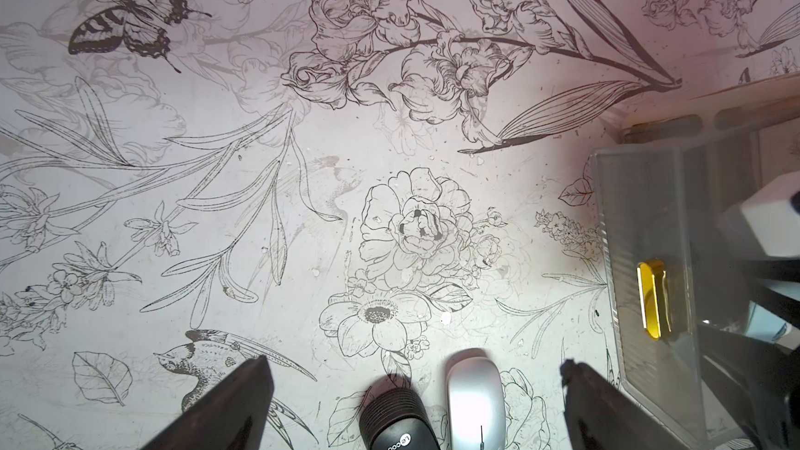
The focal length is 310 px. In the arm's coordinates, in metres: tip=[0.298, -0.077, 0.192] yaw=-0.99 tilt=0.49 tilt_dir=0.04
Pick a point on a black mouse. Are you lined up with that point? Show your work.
Black mouse: pixel (393, 423)
Going straight down, the gripper lands at: (363, 254)
Gap right in the image ≈ 0.021 m
Gap up in the image ≈ -0.130 m
Image right, in the arm's axes = (cos(yaw), sin(yaw)) = (cos(-0.99), sin(-0.99)) = (0.549, -0.836)
Image up, in the arm's axes = (-sin(yaw), cos(yaw)) = (0.836, 0.549)
Move = gap right * image right + gap up * image up = 0.021 * (0.549, -0.836) + (-0.130) * (0.836, 0.549) = (-0.097, -0.089) m
Target = tip + move = (0.298, -0.077) + (-0.097, -0.089) = (0.201, -0.166) m
Distance to move = sqrt((-0.097)^2 + (-0.089)^2) = 0.132 m
Lined up (within 0.02 m)? 0.132 >= 0.02, so no
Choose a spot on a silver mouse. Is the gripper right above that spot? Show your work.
Silver mouse: pixel (476, 406)
Going straight down, the gripper lands at: (363, 254)
Gap right in the image ≈ 0.099 m
Gap up in the image ≈ -0.133 m
Image right, in the arm's axes = (cos(yaw), sin(yaw)) = (cos(-0.99), sin(-0.99)) = (0.549, -0.836)
Image up, in the arm's axes = (-sin(yaw), cos(yaw)) = (0.836, 0.549)
Move = gap right * image right + gap up * image up = 0.099 * (0.549, -0.836) + (-0.133) * (0.836, 0.549) = (-0.057, -0.156) m
Target = tip + move = (0.298, -0.077) + (-0.057, -0.156) = (0.241, -0.233) m
Distance to move = sqrt((-0.057)^2 + (-0.156)^2) = 0.166 m
Lined up (within 0.02 m)? 0.166 >= 0.02, so no
